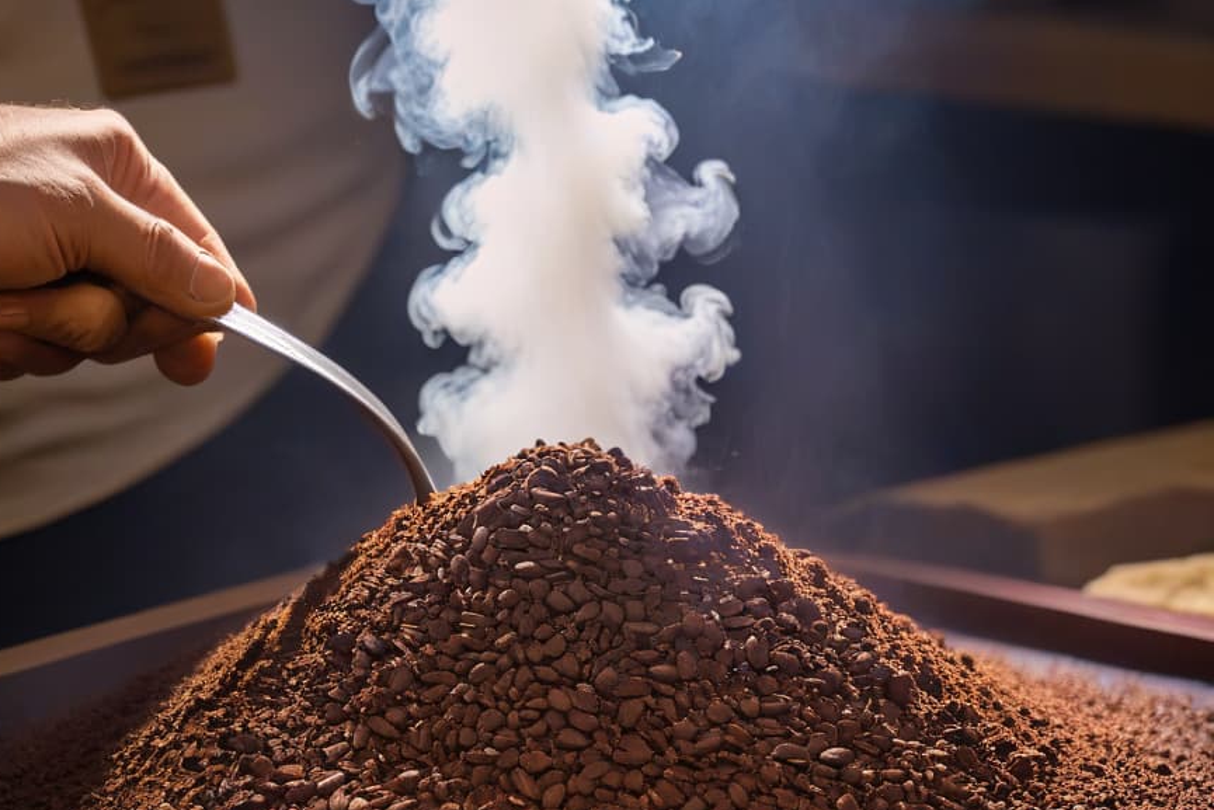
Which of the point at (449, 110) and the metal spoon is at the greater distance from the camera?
The point at (449, 110)
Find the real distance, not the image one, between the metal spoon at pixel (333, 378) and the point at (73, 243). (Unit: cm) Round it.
10 centimeters
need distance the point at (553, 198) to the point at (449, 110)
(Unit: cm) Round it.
6 centimeters
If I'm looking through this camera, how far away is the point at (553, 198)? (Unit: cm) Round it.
99 centimeters
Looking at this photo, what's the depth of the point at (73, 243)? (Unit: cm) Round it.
78 centimeters
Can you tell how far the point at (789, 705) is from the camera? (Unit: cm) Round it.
70 centimeters
